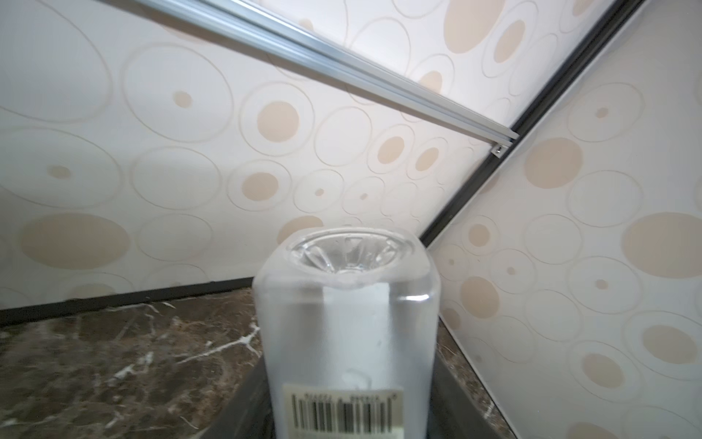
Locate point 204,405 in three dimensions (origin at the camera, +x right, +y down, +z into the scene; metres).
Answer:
(-0.206, 0.250, 0.353)

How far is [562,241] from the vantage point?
530mm

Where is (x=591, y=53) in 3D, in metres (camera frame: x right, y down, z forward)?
(0.474, -0.303, 0.477)

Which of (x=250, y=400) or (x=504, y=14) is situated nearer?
(x=250, y=400)

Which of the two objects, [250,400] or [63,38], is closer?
[250,400]

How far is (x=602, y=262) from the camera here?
0.483 metres

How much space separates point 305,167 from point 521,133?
51.2 centimetres

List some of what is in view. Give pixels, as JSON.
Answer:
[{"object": "bottle", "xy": [346, 322]}]

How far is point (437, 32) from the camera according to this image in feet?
1.133

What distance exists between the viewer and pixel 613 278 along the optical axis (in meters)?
0.470

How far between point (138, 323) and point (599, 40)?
93.9 cm

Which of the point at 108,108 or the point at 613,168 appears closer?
the point at 108,108

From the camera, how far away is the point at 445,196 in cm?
69.2

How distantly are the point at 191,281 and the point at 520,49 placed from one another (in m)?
0.726

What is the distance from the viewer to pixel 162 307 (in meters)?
0.412

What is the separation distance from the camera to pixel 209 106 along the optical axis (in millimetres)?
294

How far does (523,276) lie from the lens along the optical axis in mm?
589

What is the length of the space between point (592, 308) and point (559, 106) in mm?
401
